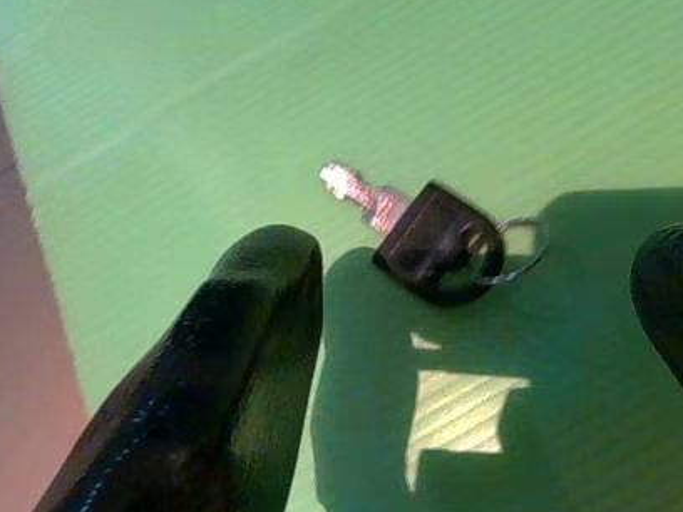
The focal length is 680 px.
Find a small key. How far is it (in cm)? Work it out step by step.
Pixel: (444, 250)
Opposite edges: (381, 268), (436, 184)
Size in pixels = √((436 − 381)² + (268 − 184)²) = 100 px
Physical size ≈ 2.0 cm
Depth = focal length × physical size / size in pixels = 680 × 2.0 / 100 = 13.6 cm
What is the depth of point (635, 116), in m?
0.132
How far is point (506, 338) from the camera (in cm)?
12.2
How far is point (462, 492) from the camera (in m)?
0.114
